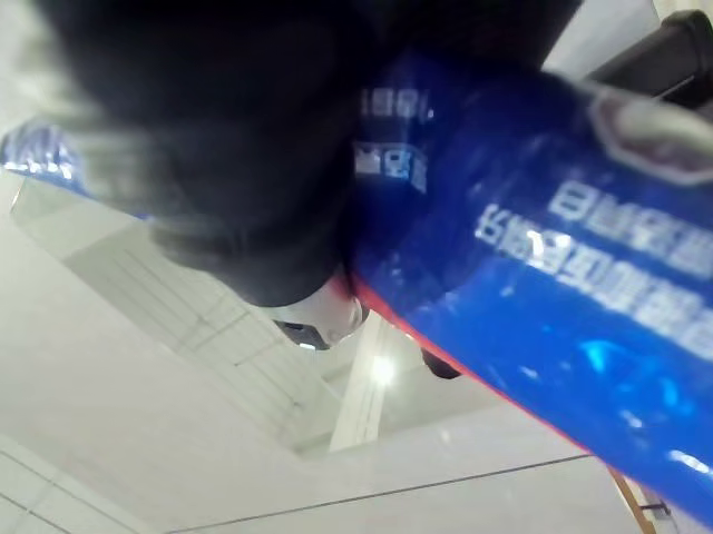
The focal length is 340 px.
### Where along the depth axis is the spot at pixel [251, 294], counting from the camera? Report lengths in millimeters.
~77 mm

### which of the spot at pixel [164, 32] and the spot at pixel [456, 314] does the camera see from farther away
the spot at pixel [456, 314]

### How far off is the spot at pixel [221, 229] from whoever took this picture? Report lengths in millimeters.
~60 mm

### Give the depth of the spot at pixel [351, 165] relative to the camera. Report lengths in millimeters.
~70 mm

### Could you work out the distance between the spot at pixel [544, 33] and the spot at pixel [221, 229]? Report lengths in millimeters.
~70 mm

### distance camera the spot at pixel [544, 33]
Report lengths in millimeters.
~62 mm

